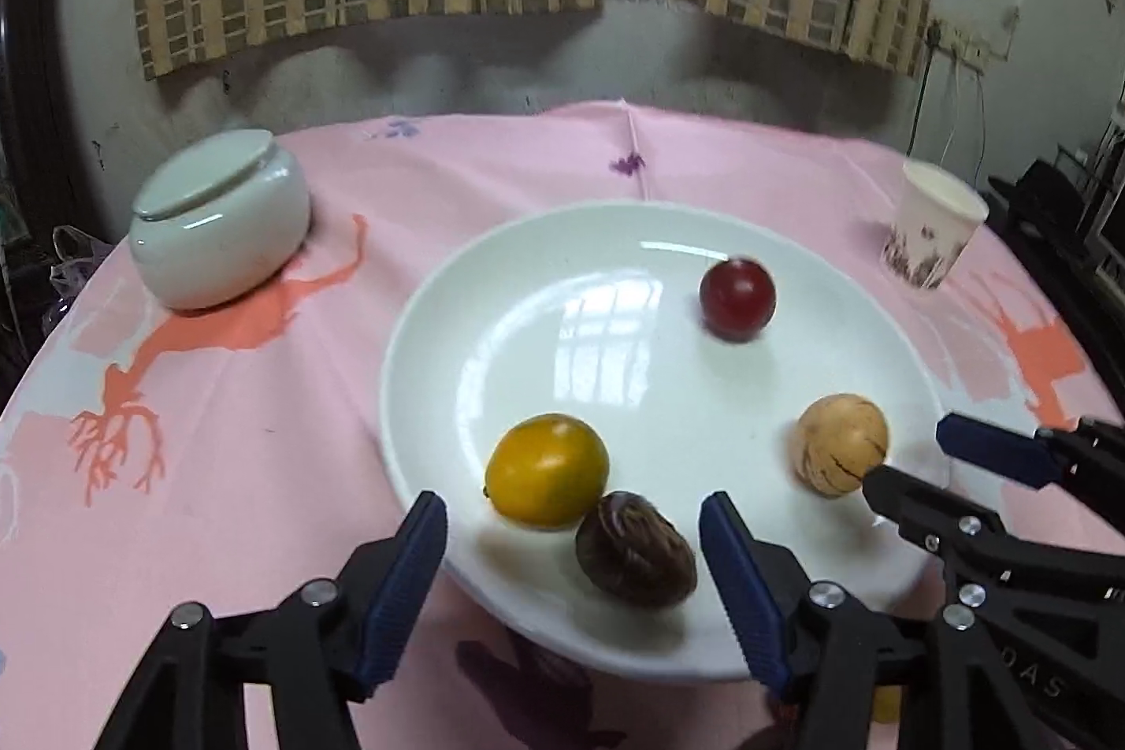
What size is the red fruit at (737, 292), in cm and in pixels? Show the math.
Actual size: about 4.3 cm
Edge pixels: (737, 256), (737, 342)
Apparent size = 342 - 256 = 86 px
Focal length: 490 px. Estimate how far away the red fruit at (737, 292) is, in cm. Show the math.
Distance = focal length * actual size / apparent size = 490 * 4.3 / 86 = 24.5 cm
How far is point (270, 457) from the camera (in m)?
0.184
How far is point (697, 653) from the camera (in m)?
0.123
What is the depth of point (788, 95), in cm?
79.1
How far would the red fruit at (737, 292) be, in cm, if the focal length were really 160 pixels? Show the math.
Distance = focal length * actual size / apparent size = 160 * 4.3 / 86 = 8.0 cm
